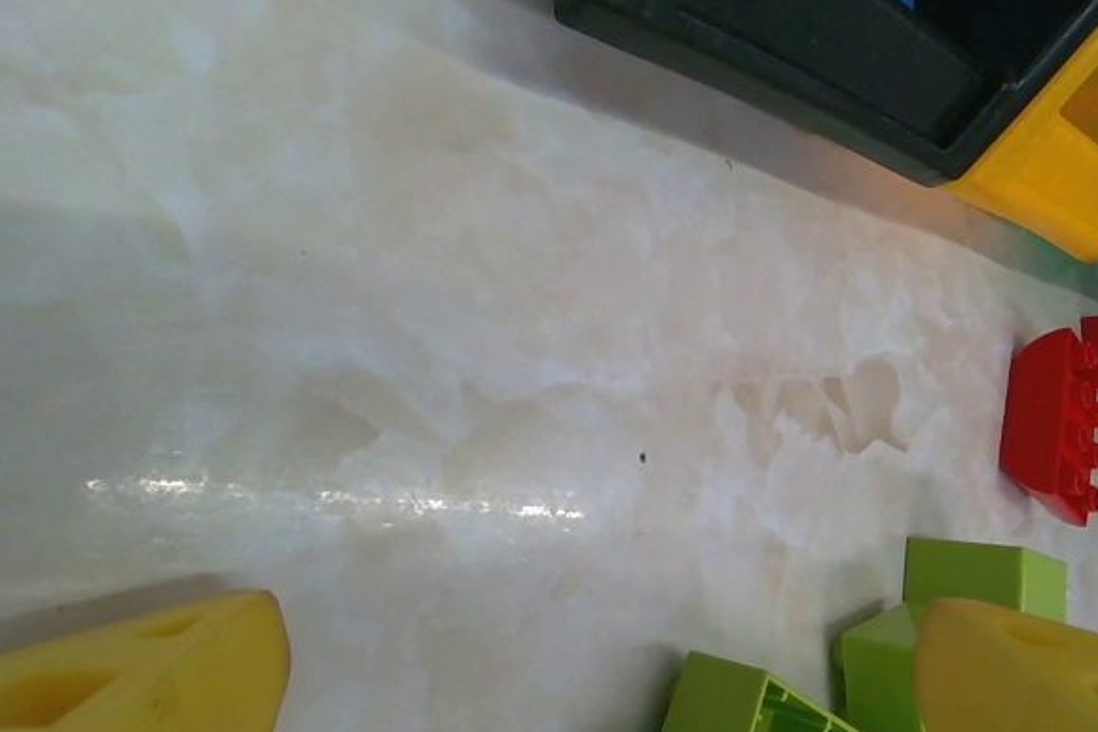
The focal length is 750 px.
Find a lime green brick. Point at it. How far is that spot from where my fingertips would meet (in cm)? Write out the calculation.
Where the fingertips would meet: pixel (600, 633), depth ≈ 9.4 cm
Lime green brick: pixel (1013, 577), depth ≈ 19.0 cm
Forward = object depth - fingertip depth = 19.0 - 9.4 = 9.6 cm
Right of the fingertips ≈ 10.7 cm
Down from the fingertips ≈ 2.1 cm
Distance = √(forward² + right² + down²) = √(9.6² + 10.7² + 2.1²) = 14.5 cm
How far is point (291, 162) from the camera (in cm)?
10.9
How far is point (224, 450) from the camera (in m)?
0.100
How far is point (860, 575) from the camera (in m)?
0.197
